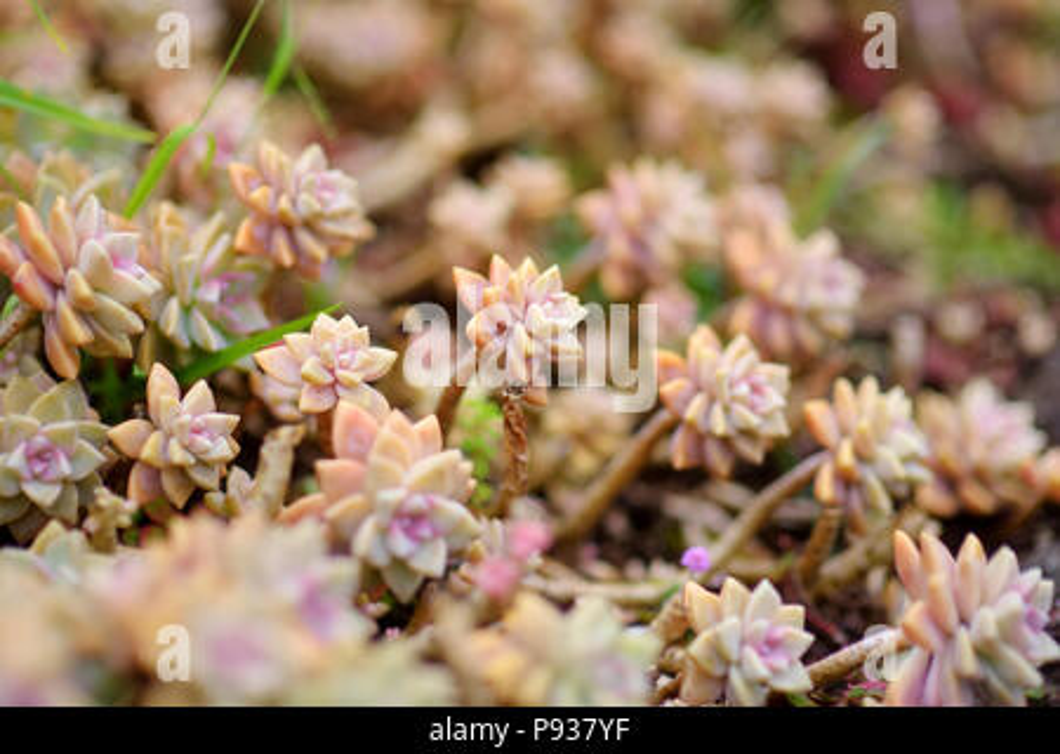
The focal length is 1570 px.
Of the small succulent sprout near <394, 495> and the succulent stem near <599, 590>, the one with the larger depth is the succulent stem.
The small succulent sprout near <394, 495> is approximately 5.5 cm in width.
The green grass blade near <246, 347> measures 0.5 cm across.
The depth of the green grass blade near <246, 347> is 50.0 cm.
